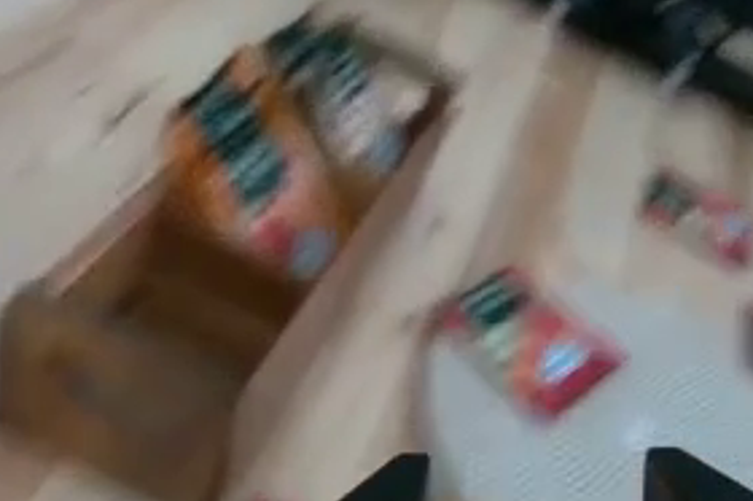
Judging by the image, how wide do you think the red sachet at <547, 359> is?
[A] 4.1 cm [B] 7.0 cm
B
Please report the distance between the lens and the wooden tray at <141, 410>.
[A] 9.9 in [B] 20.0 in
A
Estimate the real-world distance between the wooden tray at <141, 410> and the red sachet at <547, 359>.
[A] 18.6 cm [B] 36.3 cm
A
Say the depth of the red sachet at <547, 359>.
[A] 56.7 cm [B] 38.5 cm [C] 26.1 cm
B
